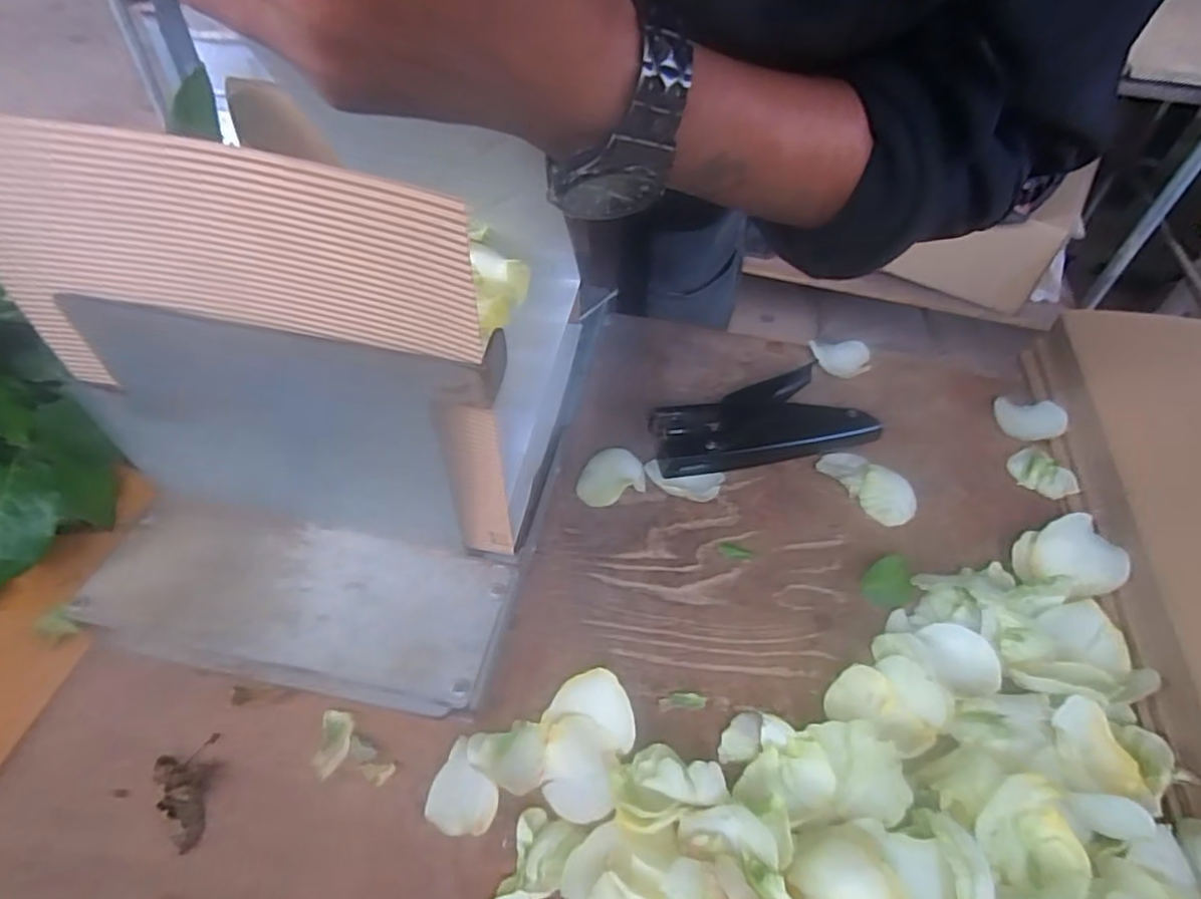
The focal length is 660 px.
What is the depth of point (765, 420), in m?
0.452
